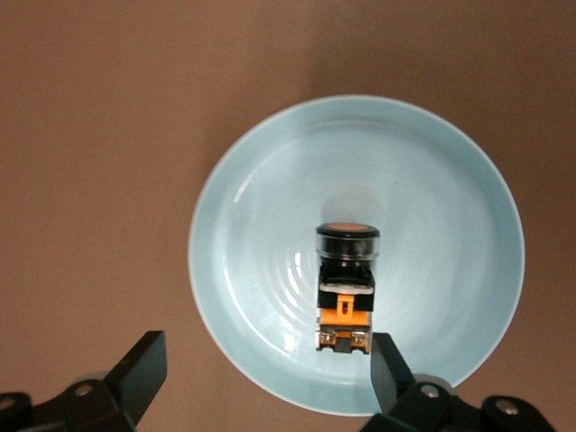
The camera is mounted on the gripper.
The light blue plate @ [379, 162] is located 116 mm from the end effector's fingertips.
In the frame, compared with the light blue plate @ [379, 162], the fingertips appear lower.
